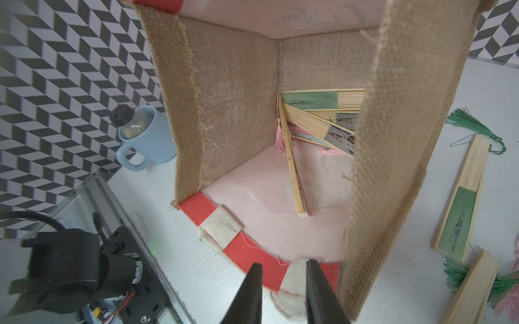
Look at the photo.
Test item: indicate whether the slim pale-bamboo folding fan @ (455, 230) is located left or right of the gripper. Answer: right
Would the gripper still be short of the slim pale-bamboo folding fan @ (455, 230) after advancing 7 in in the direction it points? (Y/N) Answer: N
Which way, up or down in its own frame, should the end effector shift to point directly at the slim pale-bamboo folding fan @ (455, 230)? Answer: down
